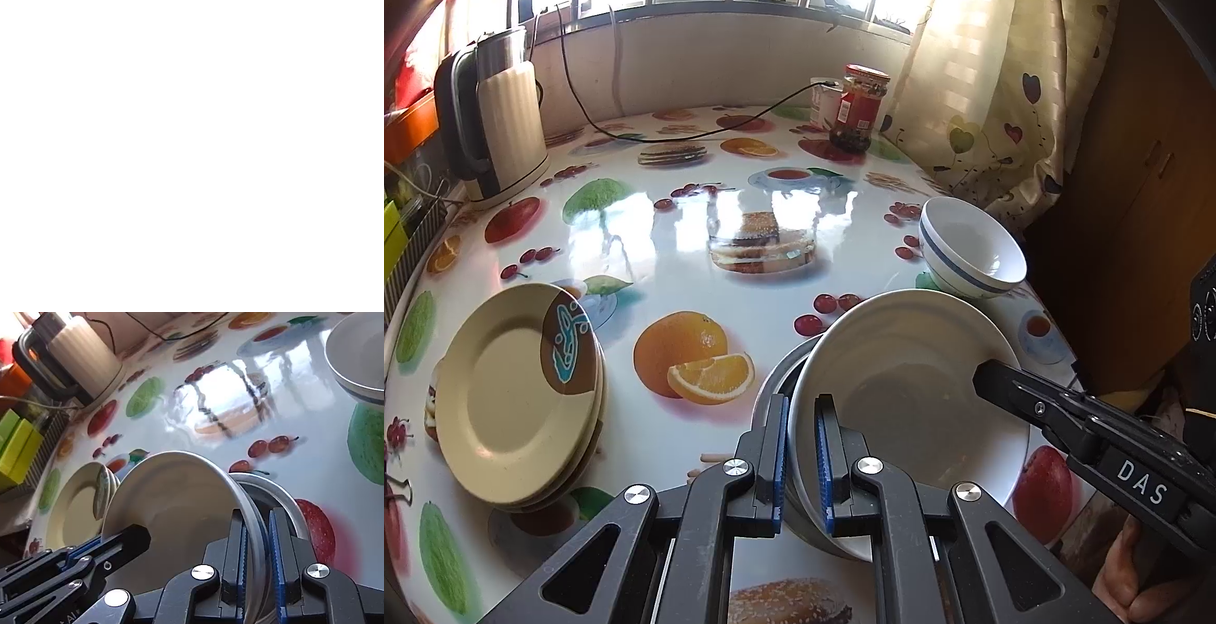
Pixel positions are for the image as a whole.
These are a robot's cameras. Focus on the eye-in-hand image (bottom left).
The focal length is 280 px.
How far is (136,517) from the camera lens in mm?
174

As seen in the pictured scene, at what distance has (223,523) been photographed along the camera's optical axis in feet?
0.499

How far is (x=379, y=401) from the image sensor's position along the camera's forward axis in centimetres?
14.0

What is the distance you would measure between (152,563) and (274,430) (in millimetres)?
160

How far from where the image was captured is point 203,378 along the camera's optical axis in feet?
1.222

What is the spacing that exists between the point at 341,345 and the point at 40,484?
0.631 metres

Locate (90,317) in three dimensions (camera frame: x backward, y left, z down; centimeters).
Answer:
(-65.2, 30.1, -39.6)

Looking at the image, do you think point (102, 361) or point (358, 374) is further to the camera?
point (102, 361)

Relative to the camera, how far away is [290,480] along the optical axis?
0.690 ft

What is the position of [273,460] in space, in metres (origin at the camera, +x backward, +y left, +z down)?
(-0.231, -0.069, -0.006)

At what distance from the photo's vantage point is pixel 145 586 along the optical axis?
17.2 cm

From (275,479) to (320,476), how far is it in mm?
38

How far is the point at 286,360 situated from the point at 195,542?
9.40 inches

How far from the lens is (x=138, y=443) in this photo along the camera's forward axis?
1.247ft

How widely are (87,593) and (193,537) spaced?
0.072 m

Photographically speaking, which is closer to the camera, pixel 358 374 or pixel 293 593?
pixel 293 593

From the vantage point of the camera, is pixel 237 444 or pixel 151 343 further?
pixel 151 343

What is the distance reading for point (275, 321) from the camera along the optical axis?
1.173 feet

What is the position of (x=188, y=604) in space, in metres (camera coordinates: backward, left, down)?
(-0.068, 0.003, 0.036)

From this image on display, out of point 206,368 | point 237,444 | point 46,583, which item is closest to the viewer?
point 46,583

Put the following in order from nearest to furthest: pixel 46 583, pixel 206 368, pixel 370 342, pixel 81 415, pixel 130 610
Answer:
pixel 130 610 < pixel 46 583 < pixel 370 342 < pixel 206 368 < pixel 81 415

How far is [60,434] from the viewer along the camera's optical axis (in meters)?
0.656

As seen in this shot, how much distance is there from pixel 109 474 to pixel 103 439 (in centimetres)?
15.9
